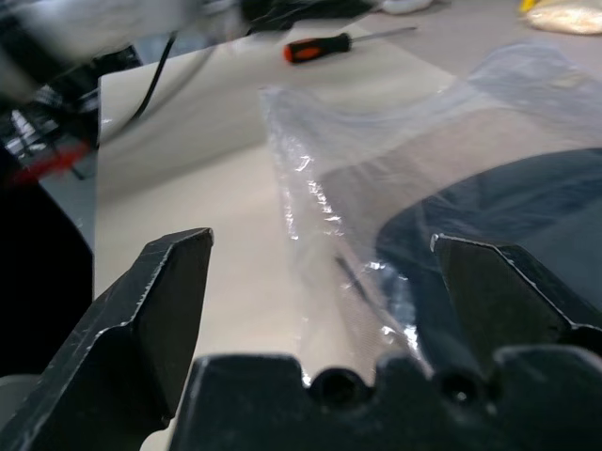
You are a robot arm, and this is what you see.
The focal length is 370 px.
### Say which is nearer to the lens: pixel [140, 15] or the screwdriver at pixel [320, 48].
pixel [140, 15]

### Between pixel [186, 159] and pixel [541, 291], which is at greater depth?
pixel [186, 159]

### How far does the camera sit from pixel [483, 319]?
80 mm

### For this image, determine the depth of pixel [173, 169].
348 mm

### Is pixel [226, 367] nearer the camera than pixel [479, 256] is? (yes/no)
yes

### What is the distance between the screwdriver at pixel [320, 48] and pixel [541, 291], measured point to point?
485 mm

